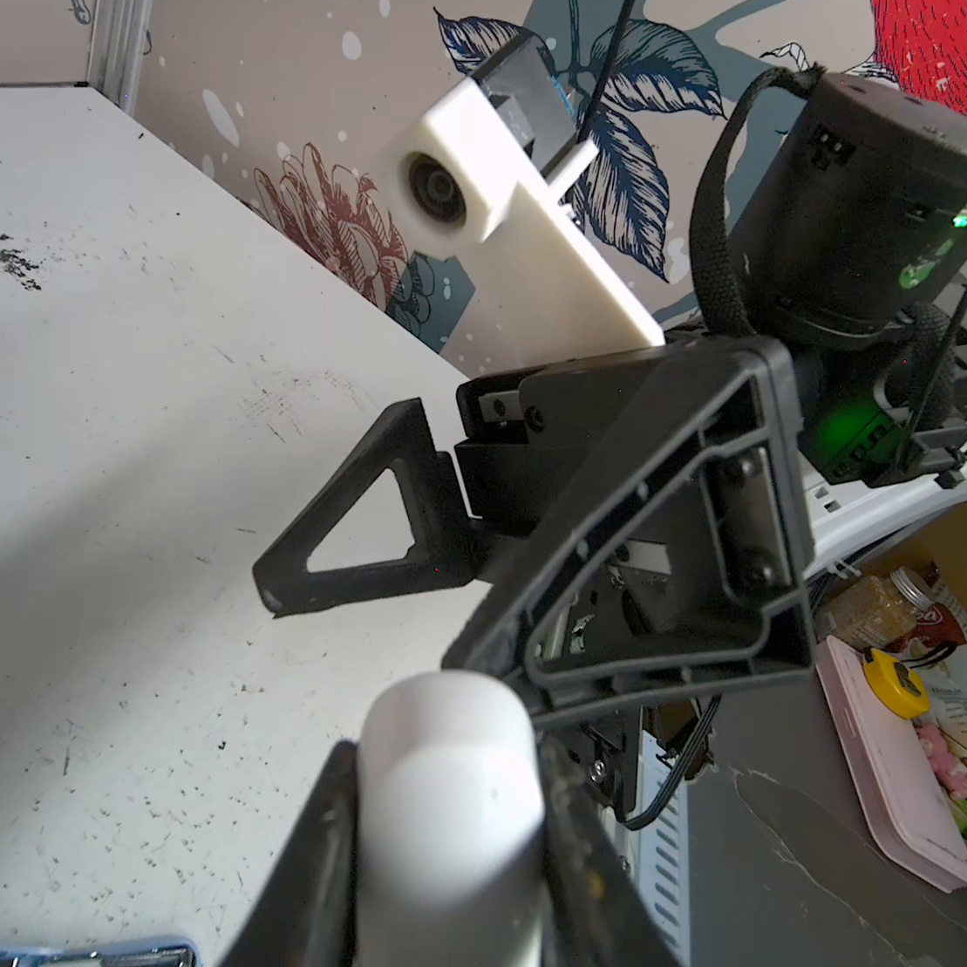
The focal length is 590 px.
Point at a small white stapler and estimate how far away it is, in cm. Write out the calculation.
Pixel: (443, 737)
Endpoints: (358, 818), (544, 818)
Size in the image = 544 - 358 = 186 px
Physical size: about 2.3 cm
Distance = focal length * physical size / size in the image = 590 * 2.3 / 186 = 7.3 cm
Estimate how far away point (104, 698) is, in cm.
29.4
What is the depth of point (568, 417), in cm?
16.0
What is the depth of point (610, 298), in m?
0.158
